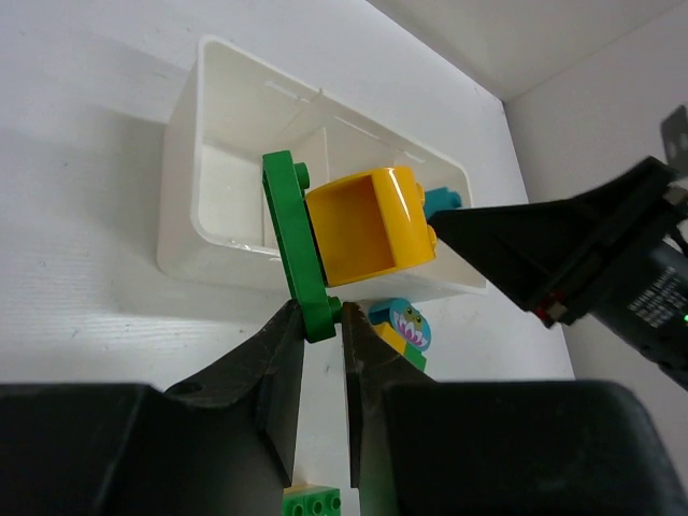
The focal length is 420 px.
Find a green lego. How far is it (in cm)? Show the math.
Pixel: (285, 177)
Opposite edges: (278, 152), (325, 337)
Span in the image = √((325 − 278)² + (337 − 152)²) = 191 px
Actual span ≈ 6.3 cm
Depth = focal length × actual span ÷ span in the image = 420 × 6.3 ÷ 191 = 13.9 cm
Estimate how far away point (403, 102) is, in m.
0.588
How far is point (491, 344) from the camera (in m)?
0.562
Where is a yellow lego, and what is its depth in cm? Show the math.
Pixel: (371, 230)
Opposite edges: (315, 238), (423, 210)
Span in the image = √((423 − 315)² + (238 − 210)²) = 112 px
Actual span ≈ 3.6 cm
Depth = focal length × actual span ÷ span in the image = 420 × 3.6 ÷ 112 = 13.5 cm
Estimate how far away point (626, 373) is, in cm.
69.3
